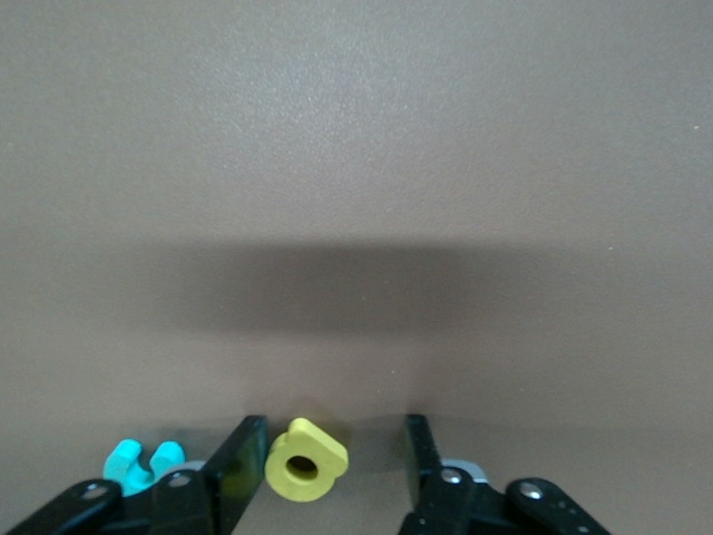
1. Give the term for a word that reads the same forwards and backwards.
Palindrome
2. Estimate the distance between the camera and the teal letter at <119, 464>. Reply in plain English.
Roughly 14.5 centimetres from the viewpoint.
3. Would you say pixel <6, 183> lies more than 25 centimetres from where the camera is? Yes or no?
no
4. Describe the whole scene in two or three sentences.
Two black gripper fingers with metal screws reach in from the bottom edge over a plain greyish-beige surface. A yellow piece with a round hole sits between them, and a teal piece is partly hidden behind the left finger. The rest of the surface is empty apart from a soft dark shadow across the middle.
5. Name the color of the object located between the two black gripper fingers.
Yellow
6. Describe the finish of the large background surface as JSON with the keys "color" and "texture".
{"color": "greyish beige", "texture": "mostly plain with fine speckles"}
